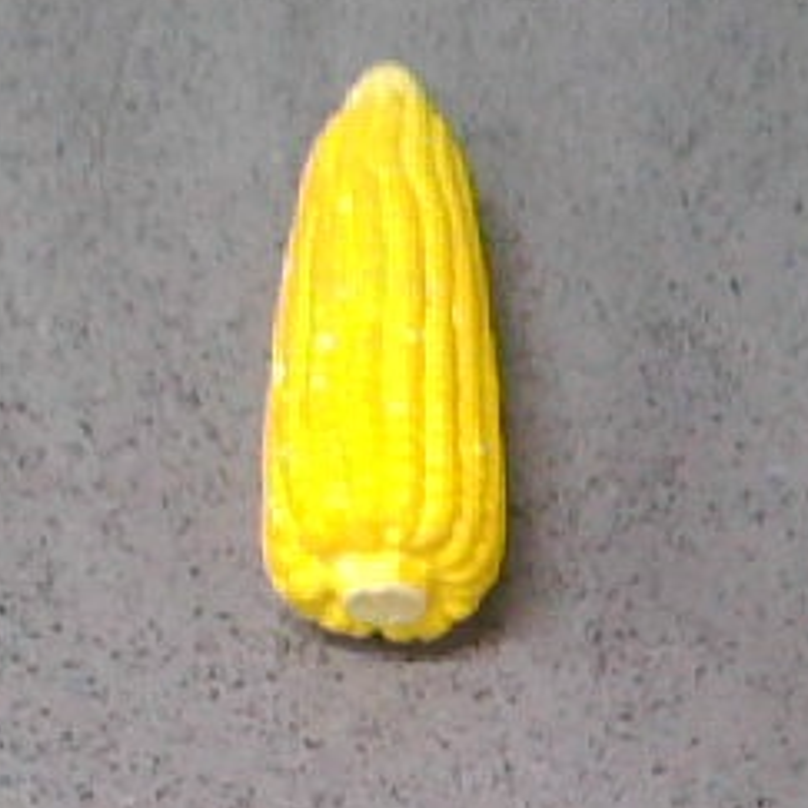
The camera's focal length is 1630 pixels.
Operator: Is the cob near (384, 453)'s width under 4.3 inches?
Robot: Yep.
